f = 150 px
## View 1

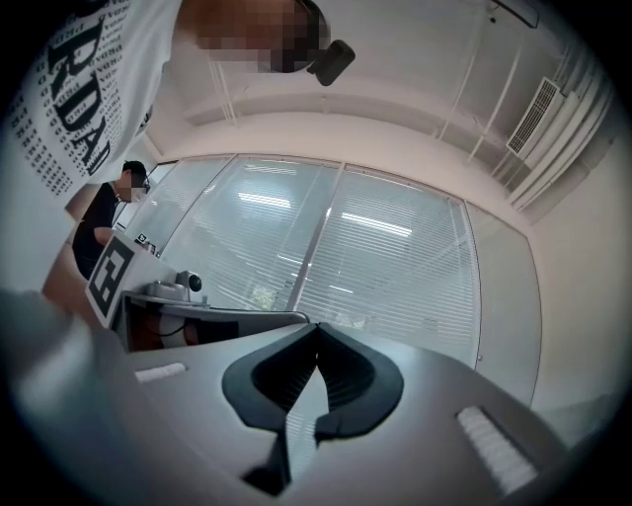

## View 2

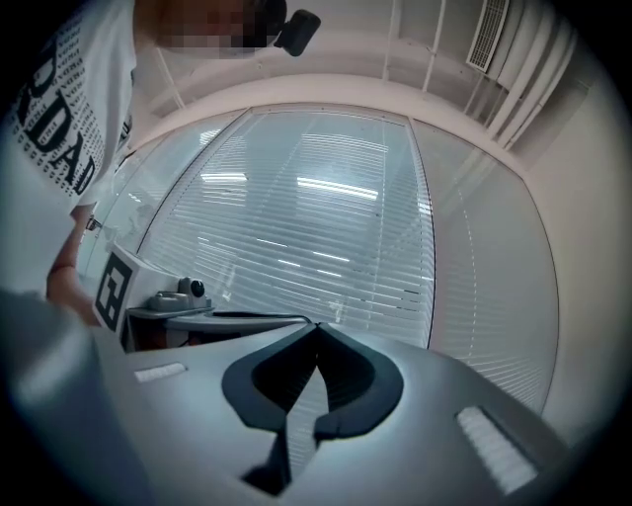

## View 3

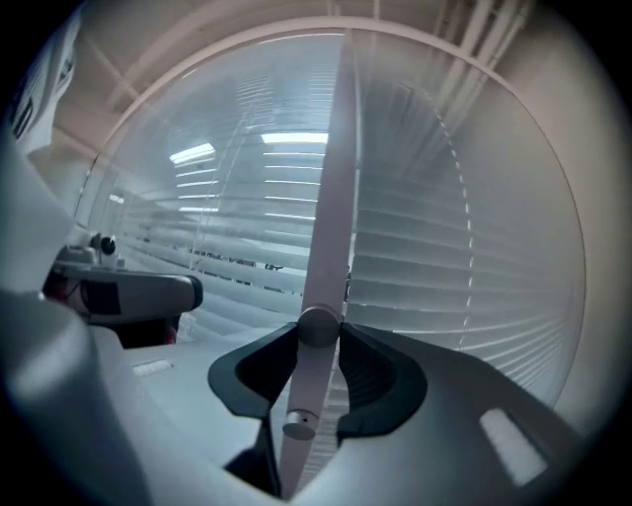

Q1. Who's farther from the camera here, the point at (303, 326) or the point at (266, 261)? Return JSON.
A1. {"value": "point at (266, 261)"}

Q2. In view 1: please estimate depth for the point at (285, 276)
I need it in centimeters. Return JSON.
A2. {"value_cm": 72.9}

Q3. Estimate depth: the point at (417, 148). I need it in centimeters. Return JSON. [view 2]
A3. {"value_cm": 50.5}

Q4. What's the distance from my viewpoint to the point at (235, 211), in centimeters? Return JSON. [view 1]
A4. {"value_cm": 91.0}

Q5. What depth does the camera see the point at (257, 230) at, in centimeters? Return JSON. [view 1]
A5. {"value_cm": 84.5}

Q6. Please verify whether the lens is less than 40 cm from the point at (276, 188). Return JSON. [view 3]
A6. {"value": true}

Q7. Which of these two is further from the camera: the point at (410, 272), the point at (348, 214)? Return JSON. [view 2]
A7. {"value": "point at (348, 214)"}

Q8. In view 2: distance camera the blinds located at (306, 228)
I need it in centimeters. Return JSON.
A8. {"value_cm": 38.2}

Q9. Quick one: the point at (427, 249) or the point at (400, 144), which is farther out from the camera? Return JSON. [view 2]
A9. {"value": "point at (400, 144)"}

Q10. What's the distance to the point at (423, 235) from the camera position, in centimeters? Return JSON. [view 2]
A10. {"value_cm": 36.7}

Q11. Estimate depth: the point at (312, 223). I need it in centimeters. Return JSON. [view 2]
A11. {"value_cm": 38.6}

